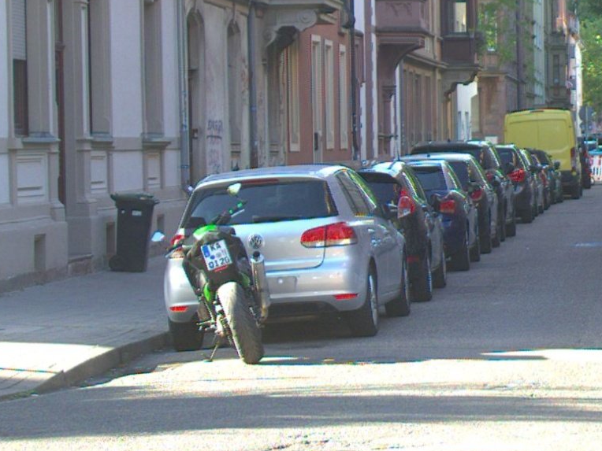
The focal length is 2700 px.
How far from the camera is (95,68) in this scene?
31.7 metres

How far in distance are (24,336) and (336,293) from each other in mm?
2827

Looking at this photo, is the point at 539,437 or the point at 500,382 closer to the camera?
the point at 539,437

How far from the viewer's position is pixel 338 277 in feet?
72.5

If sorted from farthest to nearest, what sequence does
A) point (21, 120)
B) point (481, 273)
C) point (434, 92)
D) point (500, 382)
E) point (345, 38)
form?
point (434, 92) → point (345, 38) → point (481, 273) → point (21, 120) → point (500, 382)

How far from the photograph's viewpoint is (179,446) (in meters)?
14.8

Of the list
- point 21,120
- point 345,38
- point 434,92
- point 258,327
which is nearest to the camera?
point 258,327

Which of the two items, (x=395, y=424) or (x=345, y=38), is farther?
(x=345, y=38)

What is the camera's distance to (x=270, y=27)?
147ft

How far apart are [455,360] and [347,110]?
3431 cm

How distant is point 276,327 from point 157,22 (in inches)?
609

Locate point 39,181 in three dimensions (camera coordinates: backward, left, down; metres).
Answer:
(-28.27, 2.73, -0.46)

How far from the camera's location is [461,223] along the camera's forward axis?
28.7 meters

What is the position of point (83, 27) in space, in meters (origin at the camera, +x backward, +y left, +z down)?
(-31.27, 2.52, -2.27)

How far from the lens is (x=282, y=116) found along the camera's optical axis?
4522cm

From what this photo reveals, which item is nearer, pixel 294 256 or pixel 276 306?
pixel 276 306

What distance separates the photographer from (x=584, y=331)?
23.2 meters

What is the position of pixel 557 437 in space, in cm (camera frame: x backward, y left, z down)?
(-1483, -141, 116)

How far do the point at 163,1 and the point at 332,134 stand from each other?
1710 centimetres

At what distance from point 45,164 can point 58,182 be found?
703 mm

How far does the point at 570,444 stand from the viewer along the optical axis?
1432cm

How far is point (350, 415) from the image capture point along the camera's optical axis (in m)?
16.4

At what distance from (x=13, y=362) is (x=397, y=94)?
43882mm
